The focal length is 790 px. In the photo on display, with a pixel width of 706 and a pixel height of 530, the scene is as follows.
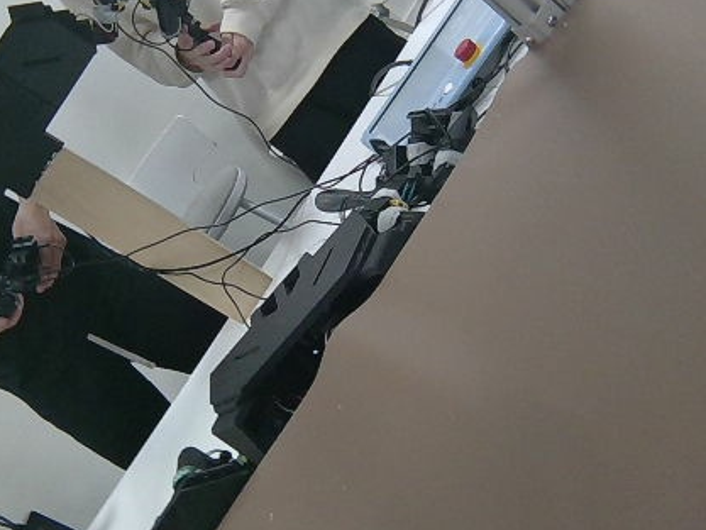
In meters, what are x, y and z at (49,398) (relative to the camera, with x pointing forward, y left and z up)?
(1.757, 0.690, -0.305)

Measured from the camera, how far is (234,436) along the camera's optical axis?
2.456 ft

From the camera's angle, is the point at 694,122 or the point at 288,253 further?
the point at 288,253

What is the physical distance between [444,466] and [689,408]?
16.8 centimetres

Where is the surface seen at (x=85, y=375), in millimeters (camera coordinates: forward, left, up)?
(1769, 612, -252)

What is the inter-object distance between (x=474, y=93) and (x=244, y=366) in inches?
18.46

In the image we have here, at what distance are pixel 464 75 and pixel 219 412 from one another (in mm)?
532

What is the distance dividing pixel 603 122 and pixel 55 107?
862mm

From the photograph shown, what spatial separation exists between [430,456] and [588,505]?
0.14 m

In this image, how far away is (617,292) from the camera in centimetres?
46.2

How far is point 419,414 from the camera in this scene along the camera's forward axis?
0.55 m

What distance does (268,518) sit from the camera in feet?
2.11

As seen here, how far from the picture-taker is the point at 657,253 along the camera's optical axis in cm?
45.3

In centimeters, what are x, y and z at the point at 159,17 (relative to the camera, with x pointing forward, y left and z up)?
(122.4, 30.2, 38.6)

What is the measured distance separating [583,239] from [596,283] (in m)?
0.04

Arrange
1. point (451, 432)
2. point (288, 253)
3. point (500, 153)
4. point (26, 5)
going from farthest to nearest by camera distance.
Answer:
point (288, 253), point (26, 5), point (500, 153), point (451, 432)

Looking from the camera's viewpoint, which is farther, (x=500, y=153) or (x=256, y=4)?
(x=256, y=4)

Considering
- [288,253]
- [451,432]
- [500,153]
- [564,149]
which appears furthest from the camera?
[288,253]

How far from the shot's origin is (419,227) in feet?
2.34

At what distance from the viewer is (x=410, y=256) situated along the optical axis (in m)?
0.70

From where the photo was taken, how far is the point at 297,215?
1.39 metres

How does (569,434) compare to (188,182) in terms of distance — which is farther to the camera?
(188,182)

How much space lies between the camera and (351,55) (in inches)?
62.81
